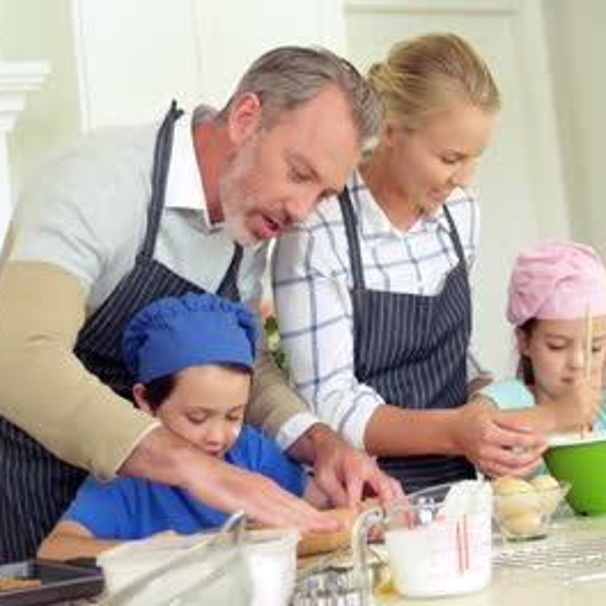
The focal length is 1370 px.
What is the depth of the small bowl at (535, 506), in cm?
151.2
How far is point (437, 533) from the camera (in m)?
1.265
